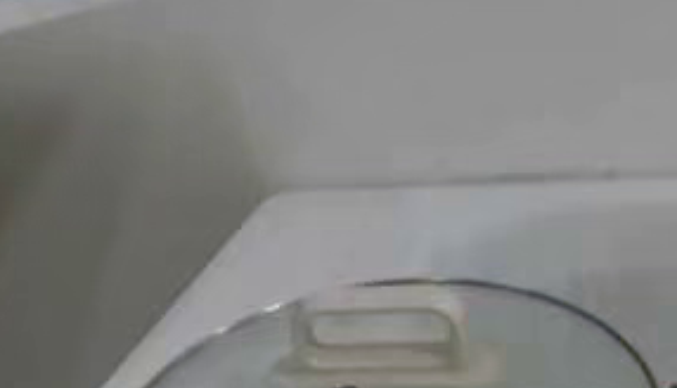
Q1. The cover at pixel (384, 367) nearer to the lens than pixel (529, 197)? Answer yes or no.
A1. Yes.

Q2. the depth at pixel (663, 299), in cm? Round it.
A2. 47 cm from the camera.

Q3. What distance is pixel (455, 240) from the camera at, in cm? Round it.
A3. Around 60 cm.

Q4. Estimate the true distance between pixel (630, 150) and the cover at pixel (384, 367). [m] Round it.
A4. About 0.40 m apart.

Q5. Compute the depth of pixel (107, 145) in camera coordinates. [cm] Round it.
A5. The depth is 80 cm.

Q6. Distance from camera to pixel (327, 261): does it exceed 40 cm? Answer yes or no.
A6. Yes.

